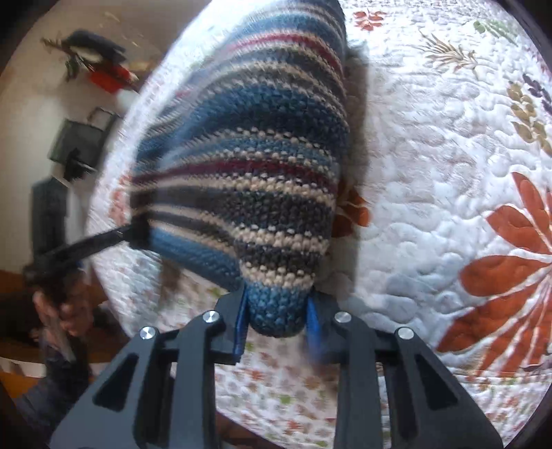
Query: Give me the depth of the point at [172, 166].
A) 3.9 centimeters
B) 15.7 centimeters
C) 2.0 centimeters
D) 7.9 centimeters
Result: B
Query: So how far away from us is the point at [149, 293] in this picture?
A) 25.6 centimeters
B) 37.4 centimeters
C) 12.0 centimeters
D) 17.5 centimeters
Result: A
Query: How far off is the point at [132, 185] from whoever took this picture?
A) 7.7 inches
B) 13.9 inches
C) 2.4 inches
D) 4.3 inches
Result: A
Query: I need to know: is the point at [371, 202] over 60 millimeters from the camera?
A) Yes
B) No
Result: A
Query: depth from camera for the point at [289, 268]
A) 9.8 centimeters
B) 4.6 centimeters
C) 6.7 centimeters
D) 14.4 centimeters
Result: A
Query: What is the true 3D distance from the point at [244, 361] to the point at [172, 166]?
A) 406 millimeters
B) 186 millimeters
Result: B
